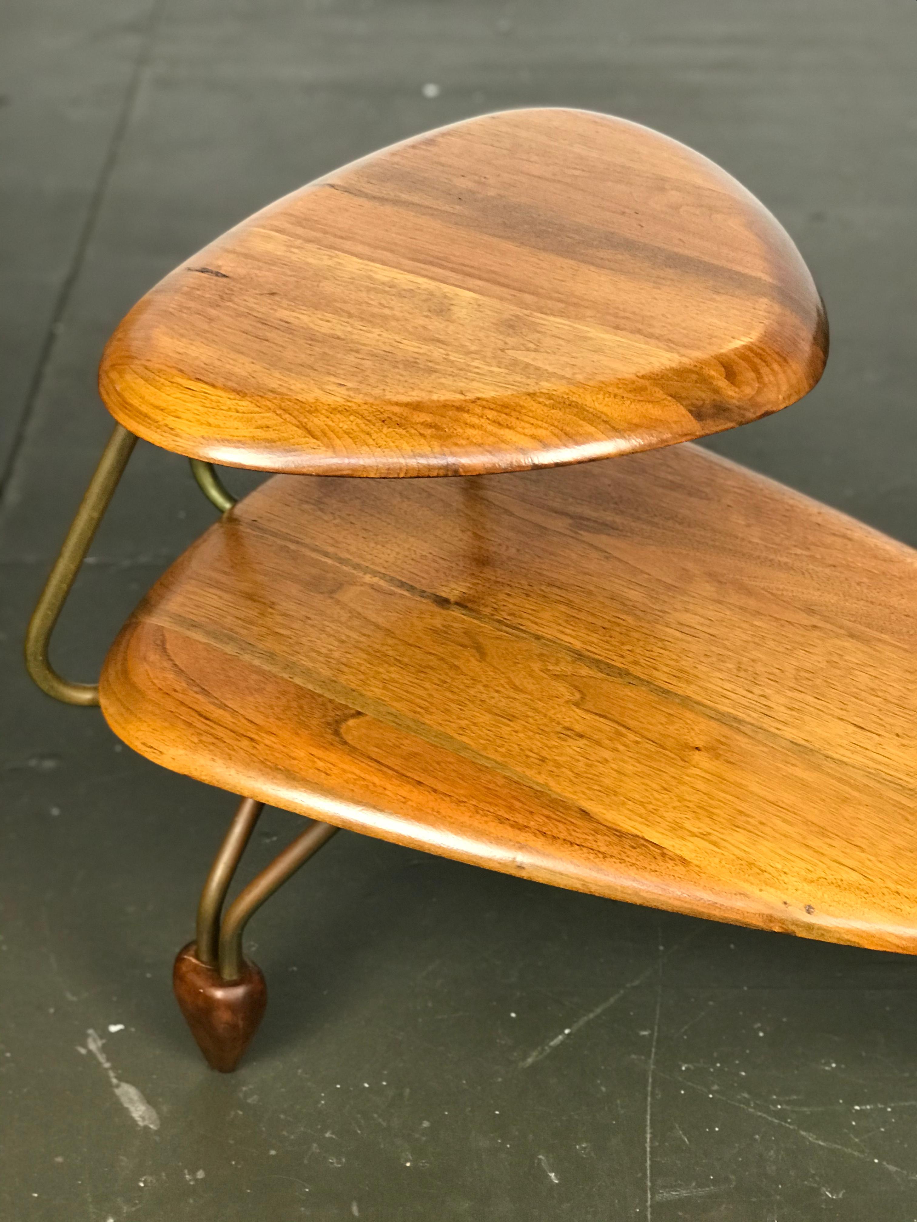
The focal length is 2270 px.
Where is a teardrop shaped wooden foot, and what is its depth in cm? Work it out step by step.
Position in the image: (219, 1007)
Edge pixels: (189, 942), (241, 1056)
Apparent size = √((241 - 189)² + (1056 - 942)²) = 125 px
Physical size ≈ 8.0 cm
Distance = focal length × physical size / apparent size = 2270 × 8.0 / 125 = 145.3 cm
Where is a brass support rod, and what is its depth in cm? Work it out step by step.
Position in the image: (70, 573)
Edge pixels: (43, 691), (116, 424)
Apparent size = √((116 - 43)² + (691 - 424)²) = 277 px
Physical size ≈ 16.9 cm
Distance = focal length × physical size / apparent size = 2270 × 16.9 / 277 = 138.5 cm
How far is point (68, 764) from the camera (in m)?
1.755
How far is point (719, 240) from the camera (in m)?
1.372
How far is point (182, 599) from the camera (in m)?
1.427
